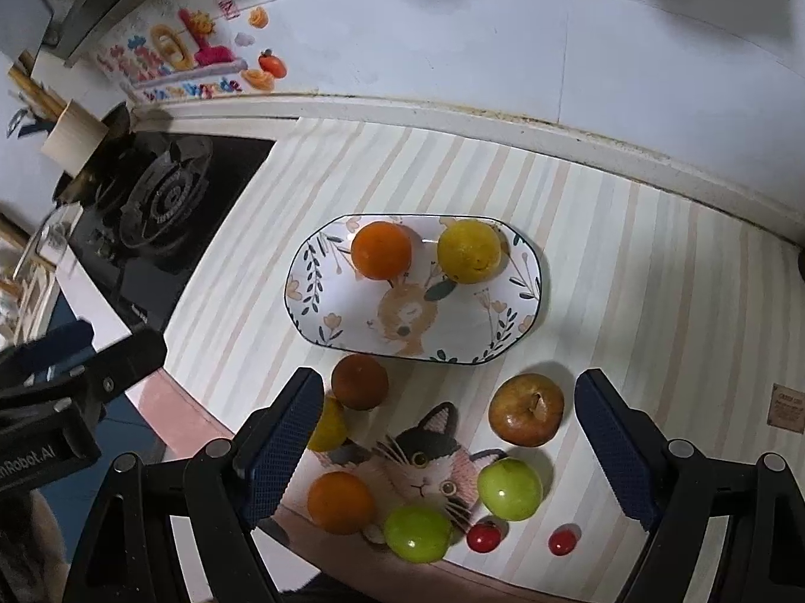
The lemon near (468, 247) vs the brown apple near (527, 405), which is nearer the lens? The brown apple is closer.
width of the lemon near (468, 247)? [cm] It's about 6.0 cm across.
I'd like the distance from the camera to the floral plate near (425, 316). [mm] I'd say 371 mm.
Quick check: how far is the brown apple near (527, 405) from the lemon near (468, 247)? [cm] Estimated: 14.9 cm.
